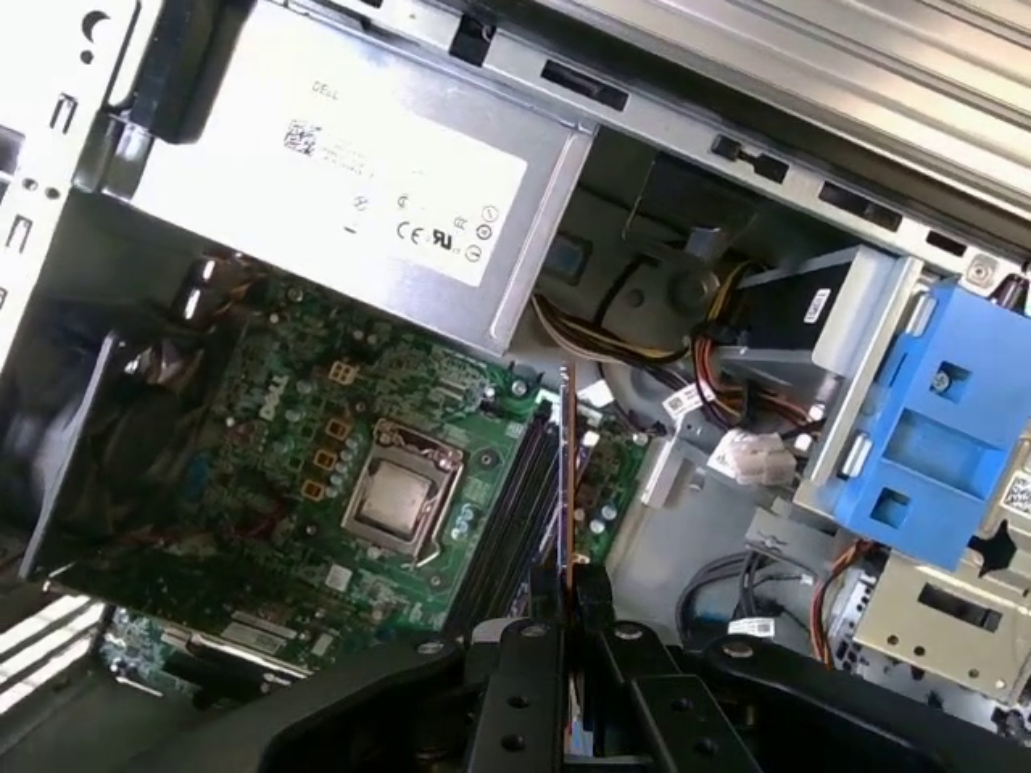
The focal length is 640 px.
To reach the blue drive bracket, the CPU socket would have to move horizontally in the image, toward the right.
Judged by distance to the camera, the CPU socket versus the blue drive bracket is farther.
